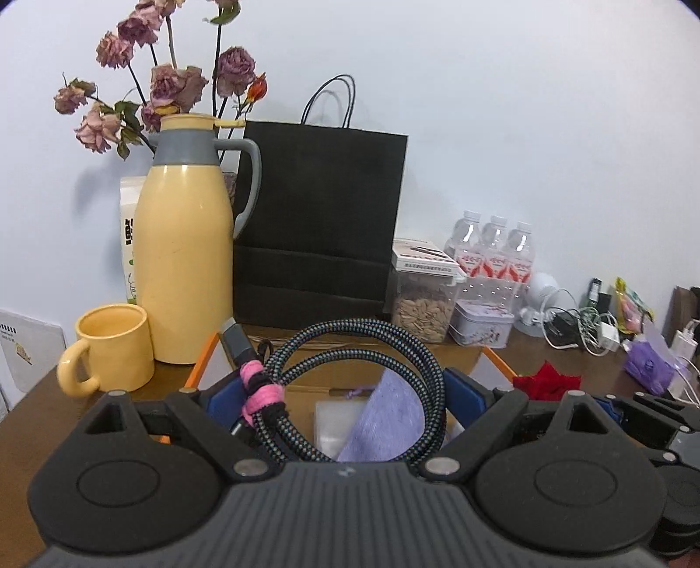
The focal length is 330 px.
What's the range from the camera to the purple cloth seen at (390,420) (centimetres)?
roughly 27.1 cm
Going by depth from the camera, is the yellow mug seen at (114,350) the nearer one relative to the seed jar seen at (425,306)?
yes
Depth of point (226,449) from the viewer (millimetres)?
roughly 65 mm
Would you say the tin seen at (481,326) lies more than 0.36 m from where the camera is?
yes
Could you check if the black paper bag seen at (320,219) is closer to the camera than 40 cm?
no
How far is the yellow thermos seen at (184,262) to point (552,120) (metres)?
roughly 0.745 m
